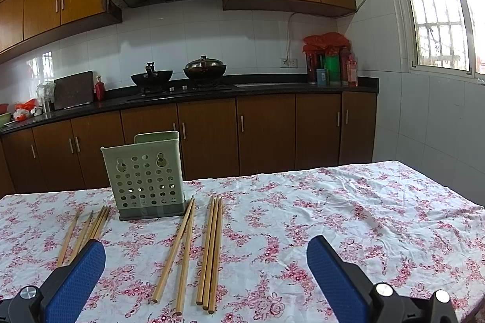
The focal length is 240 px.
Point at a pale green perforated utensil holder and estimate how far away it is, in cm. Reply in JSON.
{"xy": [144, 171], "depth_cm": 38.9}
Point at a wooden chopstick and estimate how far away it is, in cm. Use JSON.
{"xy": [159, 288], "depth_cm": 26.1}
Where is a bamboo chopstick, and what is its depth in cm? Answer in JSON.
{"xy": [190, 222], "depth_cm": 39.1}
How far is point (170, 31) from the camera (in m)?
1.761
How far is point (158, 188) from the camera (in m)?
0.405
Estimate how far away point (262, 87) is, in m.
1.546
